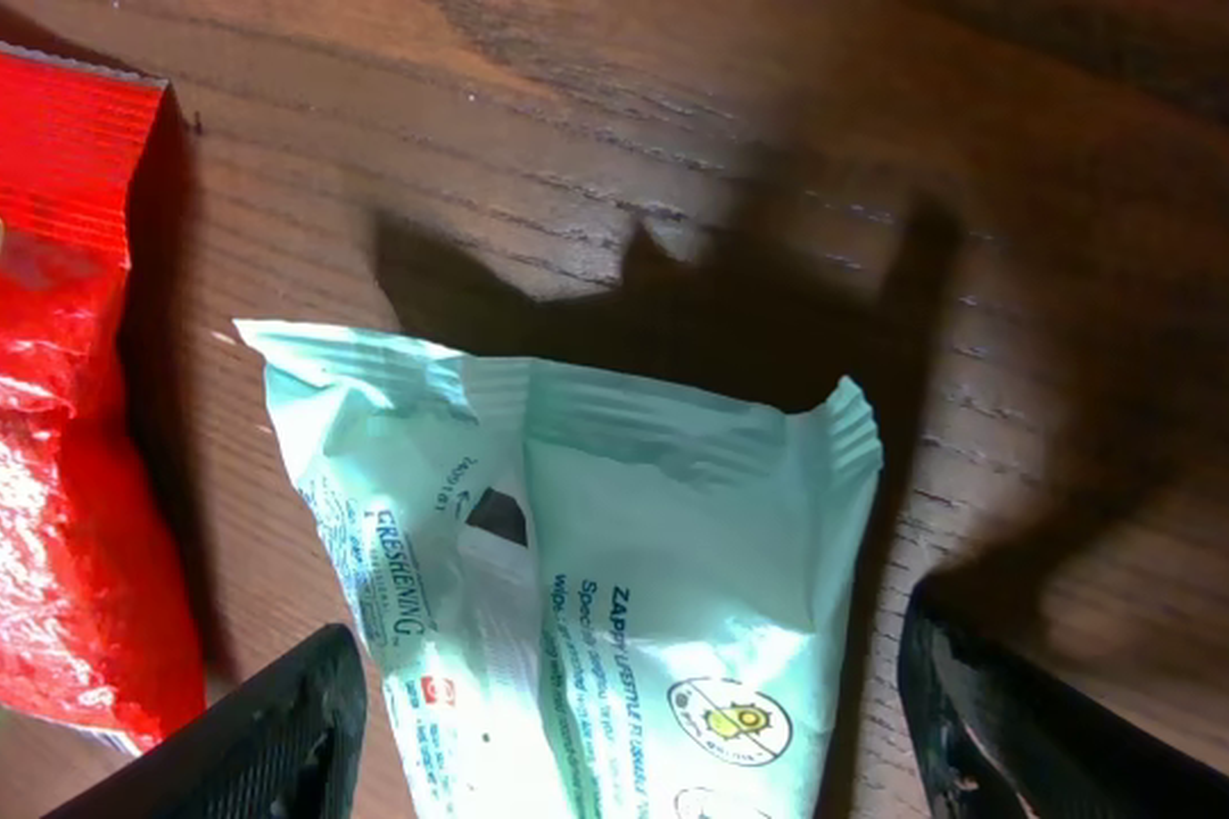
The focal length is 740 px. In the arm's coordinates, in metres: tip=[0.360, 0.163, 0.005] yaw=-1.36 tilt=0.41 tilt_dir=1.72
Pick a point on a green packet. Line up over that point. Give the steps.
Green packet: at (592, 524)
Going straight down, the gripper lands at: (613, 677)
Gap right in the picture ≈ -0.001 m
Gap up in the picture ≈ 0.024 m
Picture right, in the arm's axes = (cos(yaw), sin(yaw)) = (cos(-1.36), sin(-1.36)) = (0.209, -0.978)
Picture up, in the arm's axes = (-sin(yaw), cos(yaw)) = (0.978, 0.209)
Move = gap right * picture right + gap up * picture up = -0.001 * (0.209, -0.978) + 0.024 * (0.978, 0.209) = (0.023, 0.006) m
Goal = tip + move = (0.360, 0.163) + (0.023, 0.006) = (0.383, 0.169) m
Length of the move = sqrt(0.023^2 + 0.006^2) = 0.024 m
Lined up before moving (within 0.02 m)? 0.024 >= 0.02, so no
